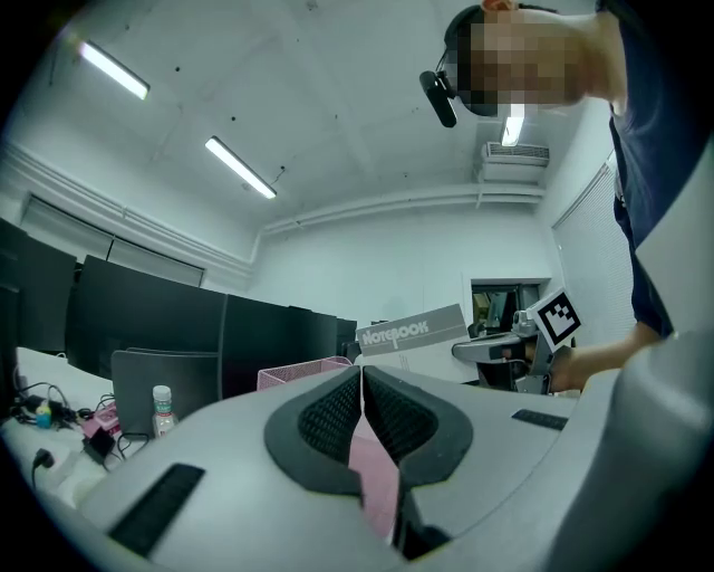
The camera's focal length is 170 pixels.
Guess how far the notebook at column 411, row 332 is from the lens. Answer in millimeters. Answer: Its depth is about 273 mm.
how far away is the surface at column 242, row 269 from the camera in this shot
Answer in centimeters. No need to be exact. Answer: About 312 cm from the camera.
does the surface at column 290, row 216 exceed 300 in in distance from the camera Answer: Nope
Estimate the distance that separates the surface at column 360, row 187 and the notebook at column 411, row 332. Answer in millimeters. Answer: Straight line: 2993 mm.
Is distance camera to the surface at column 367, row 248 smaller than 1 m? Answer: Nope
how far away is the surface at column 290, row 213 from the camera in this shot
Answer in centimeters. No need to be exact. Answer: Somewhere near 334 cm.
